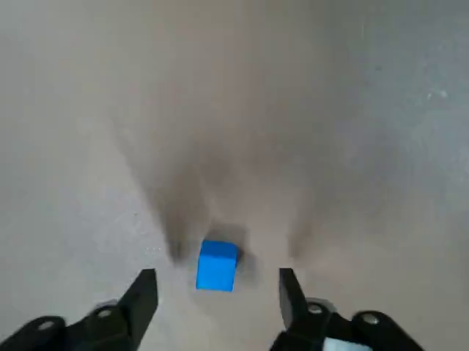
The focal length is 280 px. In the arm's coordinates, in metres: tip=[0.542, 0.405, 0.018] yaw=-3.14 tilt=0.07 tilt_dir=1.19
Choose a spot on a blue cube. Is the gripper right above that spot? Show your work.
Blue cube: pixel (218, 255)
Spot straight below the gripper: (219, 275)
Gap right in the picture ~ -0.001 m
Gap up in the picture ~ 0.013 m
Picture right, in the arm's axes = (cos(yaw), sin(yaw)) = (cos(-3.14), sin(-3.14)) = (-1.000, -0.002)
Picture up, in the arm's axes = (-sin(yaw), cos(yaw)) = (0.002, -1.000)
Move = gap right * picture right + gap up * picture up = -0.001 * (-1.000, -0.002) + 0.013 * (0.002, -1.000) = (0.001, -0.013) m
Goal = tip + move = (0.542, 0.405) + (0.001, -0.013) = (0.543, 0.392) m
Length of the move = sqrt(0.001**2 + (-0.013)**2) = 0.013 m
Lined up (within 0.02 m)? 0.013 < 0.02, so yes
